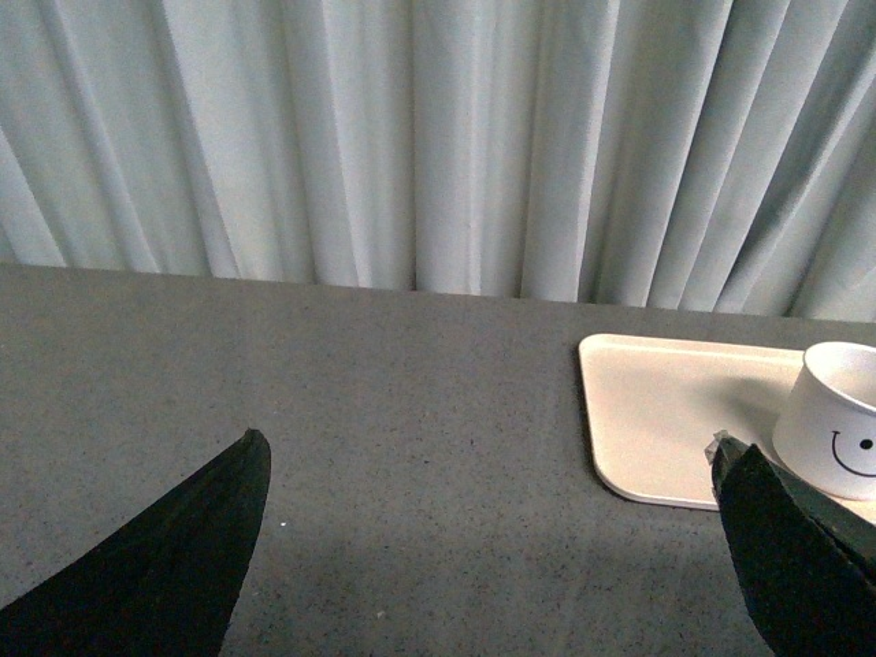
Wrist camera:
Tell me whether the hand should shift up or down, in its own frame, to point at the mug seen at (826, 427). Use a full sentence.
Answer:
In gripper coordinates, pointing straight at the mug seen at (826, 427) requires the gripper to move down.
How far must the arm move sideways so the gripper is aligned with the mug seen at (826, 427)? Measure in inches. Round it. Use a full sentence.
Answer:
The side offset from the fingertips to the mug seen at (826, 427) works out to 10 inches right.
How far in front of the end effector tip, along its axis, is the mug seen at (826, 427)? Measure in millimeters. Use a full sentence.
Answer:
Counting only the direction the gripper points, the mug seen at (826, 427) is ahead of the jaw tips by 211 millimeters.
